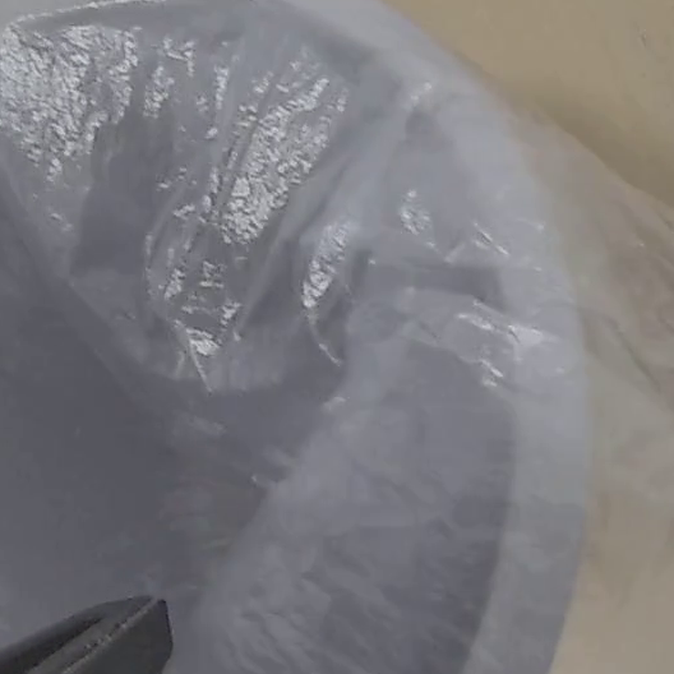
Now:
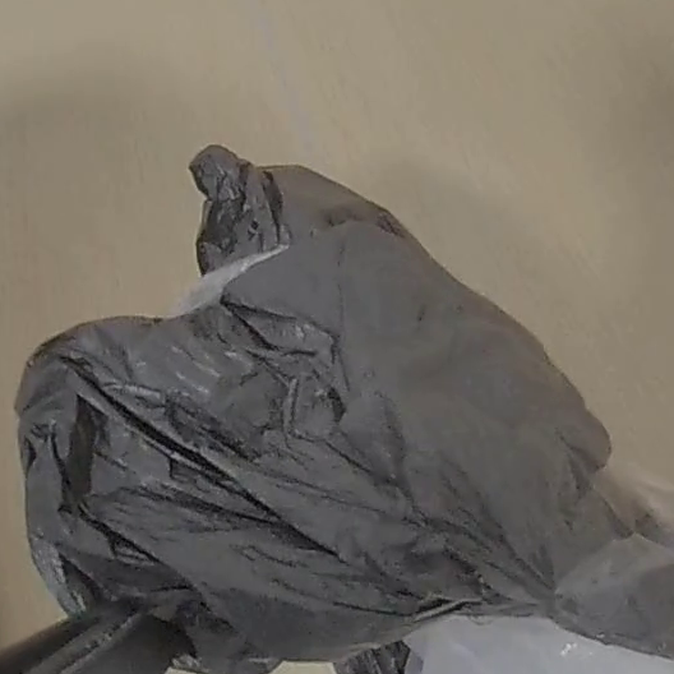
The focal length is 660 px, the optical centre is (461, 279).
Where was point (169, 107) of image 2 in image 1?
[613, 147]
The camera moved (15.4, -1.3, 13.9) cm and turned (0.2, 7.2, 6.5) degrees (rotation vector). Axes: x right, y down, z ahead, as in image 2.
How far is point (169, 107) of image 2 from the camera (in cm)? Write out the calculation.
Same point in image 1: (613, 147)
Lens distortion: too large to triangulate
Estimated depth ≈ 25.6 cm
